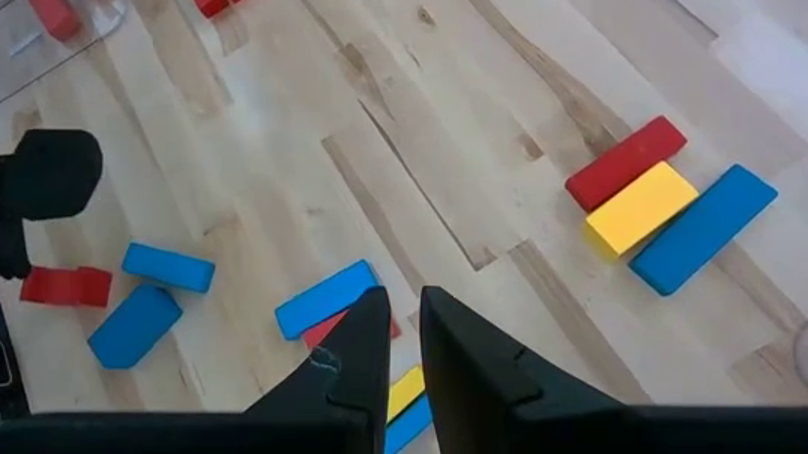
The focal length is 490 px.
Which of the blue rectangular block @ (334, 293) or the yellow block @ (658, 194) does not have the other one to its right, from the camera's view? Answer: The yellow block.
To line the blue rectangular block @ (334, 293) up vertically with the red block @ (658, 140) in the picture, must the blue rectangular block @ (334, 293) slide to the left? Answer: No.
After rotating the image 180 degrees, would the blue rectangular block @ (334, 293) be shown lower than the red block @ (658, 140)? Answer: No.
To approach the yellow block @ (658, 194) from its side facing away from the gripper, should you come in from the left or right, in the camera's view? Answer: Right.
